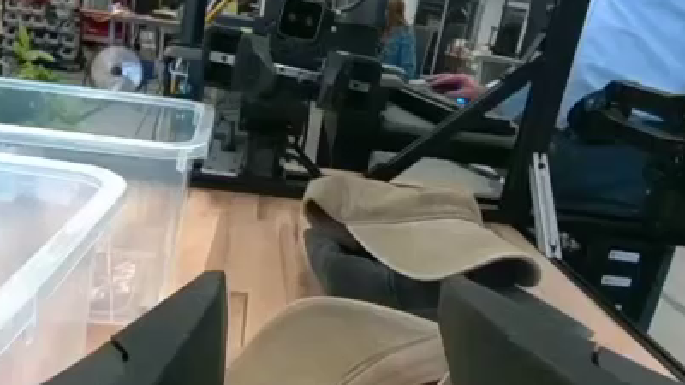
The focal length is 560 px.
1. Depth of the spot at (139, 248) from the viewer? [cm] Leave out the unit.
38.9
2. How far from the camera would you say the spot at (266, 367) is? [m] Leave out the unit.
0.321
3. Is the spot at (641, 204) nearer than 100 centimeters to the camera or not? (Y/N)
Y
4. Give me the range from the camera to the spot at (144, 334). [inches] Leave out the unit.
2.9
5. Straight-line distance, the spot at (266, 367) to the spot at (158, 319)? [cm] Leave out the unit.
25.6
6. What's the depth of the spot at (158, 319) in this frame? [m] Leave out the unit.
0.080
